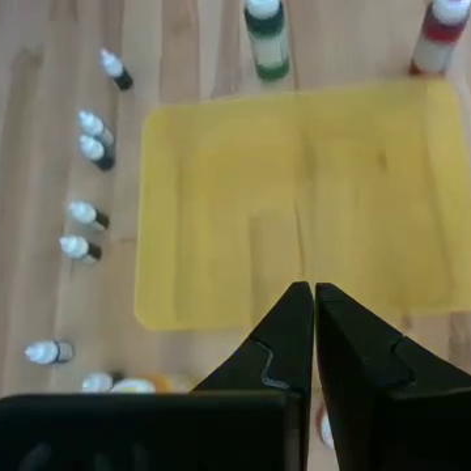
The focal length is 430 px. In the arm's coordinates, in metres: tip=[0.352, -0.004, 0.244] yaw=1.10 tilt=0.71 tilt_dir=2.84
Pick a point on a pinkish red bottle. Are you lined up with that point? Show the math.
Pinkish red bottle: at (442, 32)
Where the gripper would land if lowered straight down: (335, 357)
Gap right in the picture ~ 0.100 m
Gap up in the picture ~ 0.255 m
Picture right, in the arm's axes = (cos(yaw), sin(yaw)) = (cos(1.10), sin(1.10)) = (0.454, 0.891)
Picture up, in the arm's axes = (-sin(yaw), cos(yaw)) = (-0.891, 0.454)
Move = gap right * picture right + gap up * picture up = 0.100 * (0.454, 0.891) + 0.255 * (-0.891, 0.454) = (-0.182, 0.205) m
Goal = tip + move = (0.352, -0.004) + (-0.182, 0.205) = (0.170, 0.201) m
Distance to move = sqrt((-0.182)**2 + 0.205**2) = 0.274 m
Lined up (within 0.02 m)? 0.274 >= 0.02, so no
